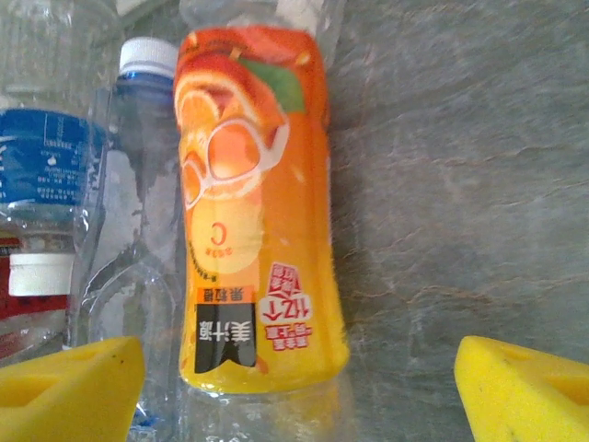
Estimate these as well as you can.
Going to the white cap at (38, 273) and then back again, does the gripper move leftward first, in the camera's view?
yes
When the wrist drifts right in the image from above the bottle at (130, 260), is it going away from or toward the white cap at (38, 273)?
away from
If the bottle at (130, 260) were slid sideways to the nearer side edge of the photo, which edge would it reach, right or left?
left
